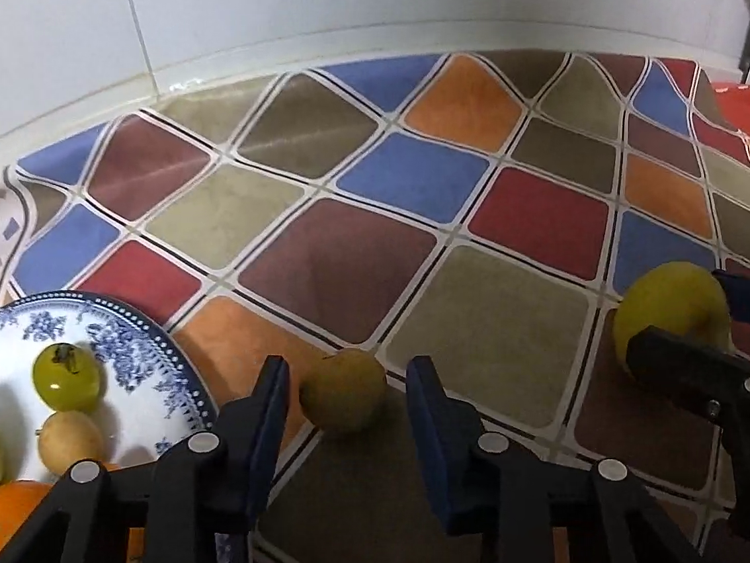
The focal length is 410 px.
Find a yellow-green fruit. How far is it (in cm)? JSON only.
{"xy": [342, 391], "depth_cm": 11.7}
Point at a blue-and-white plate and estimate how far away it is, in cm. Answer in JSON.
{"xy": [155, 400], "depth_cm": 12.8}
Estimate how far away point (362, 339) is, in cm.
15.3
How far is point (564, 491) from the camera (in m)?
0.06
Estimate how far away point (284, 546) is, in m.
0.10
